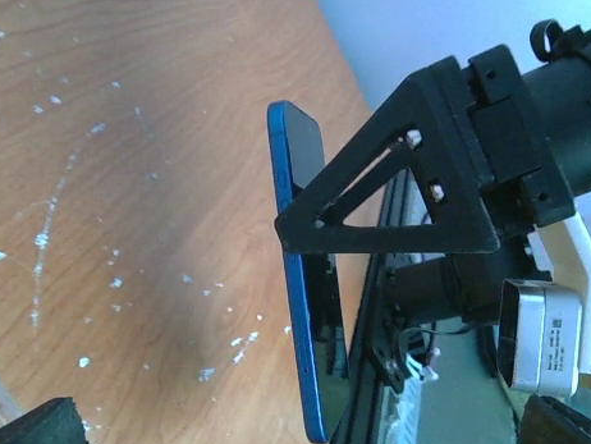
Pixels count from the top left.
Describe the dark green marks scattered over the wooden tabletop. The marks scattered over the wooden tabletop are whitish, not dark green.
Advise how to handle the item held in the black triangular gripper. Grip it gently but firmly by its flat faces, so it doesn't slip or crack.
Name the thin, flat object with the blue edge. A phone
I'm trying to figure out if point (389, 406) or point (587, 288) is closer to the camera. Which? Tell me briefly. Of point (587, 288) and point (389, 406), the one nearer the lens is point (587, 288).
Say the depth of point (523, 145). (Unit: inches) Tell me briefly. In camera coordinates, point (523, 145) has a depth of 6.6 inches.
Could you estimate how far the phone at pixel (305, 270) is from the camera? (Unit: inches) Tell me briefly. From the viewpoint of this photo, the phone at pixel (305, 270) is 8.0 inches away.
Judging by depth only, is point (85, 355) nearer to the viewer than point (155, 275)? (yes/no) yes
